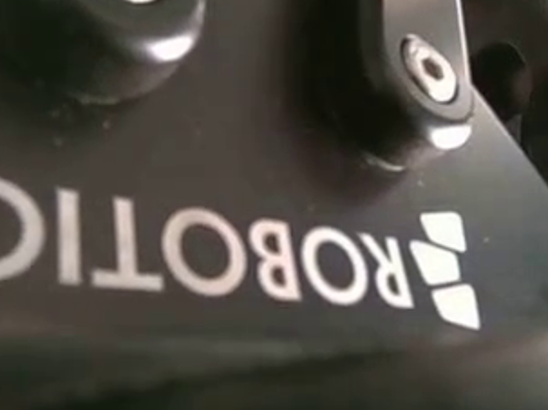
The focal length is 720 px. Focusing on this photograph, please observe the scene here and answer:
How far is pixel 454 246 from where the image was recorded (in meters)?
0.09

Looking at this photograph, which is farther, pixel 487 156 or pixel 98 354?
pixel 487 156

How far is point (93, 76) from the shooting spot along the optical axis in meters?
0.06

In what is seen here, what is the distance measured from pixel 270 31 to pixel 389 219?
2.6cm

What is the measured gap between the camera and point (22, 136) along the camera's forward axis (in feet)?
0.20

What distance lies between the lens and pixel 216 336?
0.06 metres

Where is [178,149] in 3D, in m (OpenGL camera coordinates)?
(-0.009, 0.005, -0.070)

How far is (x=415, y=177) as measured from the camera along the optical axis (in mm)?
87

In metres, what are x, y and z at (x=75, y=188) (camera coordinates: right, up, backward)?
(-0.017, 0.001, -0.062)

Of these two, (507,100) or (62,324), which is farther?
(507,100)

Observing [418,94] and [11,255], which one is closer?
[11,255]

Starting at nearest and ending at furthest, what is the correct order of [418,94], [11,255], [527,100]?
[11,255]
[418,94]
[527,100]

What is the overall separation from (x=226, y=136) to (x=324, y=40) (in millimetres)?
23

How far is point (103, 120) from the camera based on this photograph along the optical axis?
6.6 centimetres

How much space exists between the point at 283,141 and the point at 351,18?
0.02 meters

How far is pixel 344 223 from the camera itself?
0.08 m

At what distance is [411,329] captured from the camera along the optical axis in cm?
7.7

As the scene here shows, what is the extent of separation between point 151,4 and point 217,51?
14mm

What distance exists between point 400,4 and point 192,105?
0.106ft

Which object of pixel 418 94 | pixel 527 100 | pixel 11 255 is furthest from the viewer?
pixel 527 100

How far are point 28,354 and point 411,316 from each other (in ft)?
0.13

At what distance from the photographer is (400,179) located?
86 millimetres

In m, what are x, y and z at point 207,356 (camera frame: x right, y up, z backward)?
(-0.006, -0.013, -0.063)
